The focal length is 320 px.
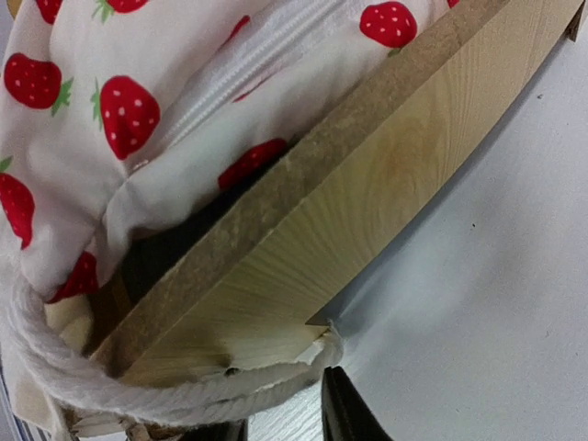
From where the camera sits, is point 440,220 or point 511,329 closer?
point 511,329

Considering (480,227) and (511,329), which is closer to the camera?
(511,329)

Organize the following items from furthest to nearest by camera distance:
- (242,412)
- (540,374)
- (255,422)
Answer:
1. (255,422)
2. (540,374)
3. (242,412)

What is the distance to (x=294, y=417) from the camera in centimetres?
14.0

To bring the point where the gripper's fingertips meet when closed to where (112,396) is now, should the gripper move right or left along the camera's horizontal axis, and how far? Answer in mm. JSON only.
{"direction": "left", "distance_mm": 32}

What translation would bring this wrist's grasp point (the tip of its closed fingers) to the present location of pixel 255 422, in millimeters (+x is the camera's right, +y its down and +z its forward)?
(-16, 56, 53)

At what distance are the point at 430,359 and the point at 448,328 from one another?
0.017 metres

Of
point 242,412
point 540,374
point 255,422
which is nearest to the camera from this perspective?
point 242,412

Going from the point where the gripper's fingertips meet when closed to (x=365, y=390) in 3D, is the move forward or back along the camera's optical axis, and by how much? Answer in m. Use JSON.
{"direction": "forward", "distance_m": 0.040}

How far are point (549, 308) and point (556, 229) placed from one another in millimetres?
40

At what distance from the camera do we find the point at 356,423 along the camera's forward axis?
0.204 ft

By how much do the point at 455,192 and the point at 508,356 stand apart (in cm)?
8.7

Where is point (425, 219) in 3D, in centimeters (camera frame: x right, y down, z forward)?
(7.0, -0.1, 15.0)

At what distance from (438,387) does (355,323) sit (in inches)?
2.06

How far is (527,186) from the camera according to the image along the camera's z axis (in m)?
0.133

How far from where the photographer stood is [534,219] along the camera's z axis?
12.7 centimetres

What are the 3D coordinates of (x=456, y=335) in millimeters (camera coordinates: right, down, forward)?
(79, 53, 126)

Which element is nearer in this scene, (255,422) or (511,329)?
(511,329)

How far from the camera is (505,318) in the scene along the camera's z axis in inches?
4.71

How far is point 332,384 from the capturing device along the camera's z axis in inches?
3.13

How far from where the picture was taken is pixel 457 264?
137mm

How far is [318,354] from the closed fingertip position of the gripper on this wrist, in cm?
4.4

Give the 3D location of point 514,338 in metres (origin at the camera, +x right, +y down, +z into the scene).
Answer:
(0.107, 0.055, 0.115)

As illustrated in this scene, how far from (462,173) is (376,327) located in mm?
93

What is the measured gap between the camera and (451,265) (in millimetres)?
138

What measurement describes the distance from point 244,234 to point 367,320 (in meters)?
0.111

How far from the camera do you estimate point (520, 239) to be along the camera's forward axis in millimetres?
128
